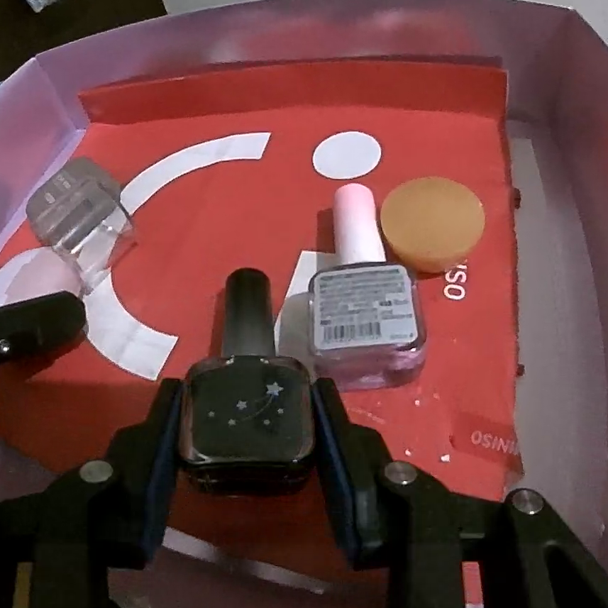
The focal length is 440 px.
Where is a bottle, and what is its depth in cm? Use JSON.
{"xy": [365, 315], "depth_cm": 11.9}
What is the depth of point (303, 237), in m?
0.17
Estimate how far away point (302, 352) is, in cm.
14.3
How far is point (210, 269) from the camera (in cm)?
17.6
